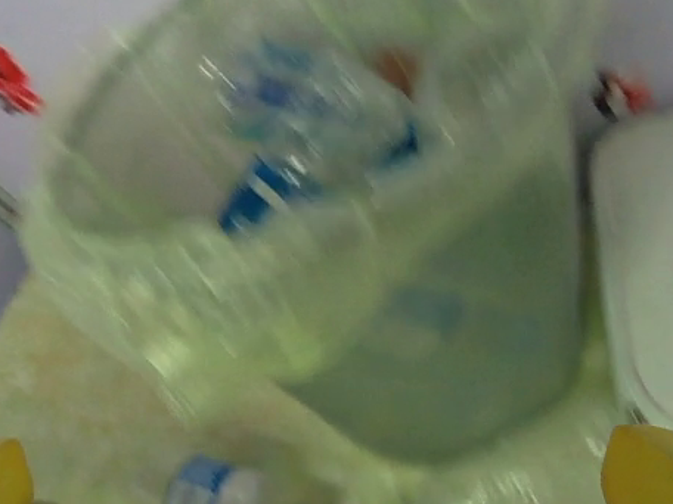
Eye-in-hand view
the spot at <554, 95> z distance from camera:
192 mm
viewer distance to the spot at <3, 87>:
583 mm
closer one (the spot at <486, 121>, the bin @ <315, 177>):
the spot at <486, 121>
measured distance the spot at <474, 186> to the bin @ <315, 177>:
137 mm
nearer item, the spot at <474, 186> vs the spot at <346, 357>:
the spot at <474, 186>
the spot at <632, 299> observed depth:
329 mm
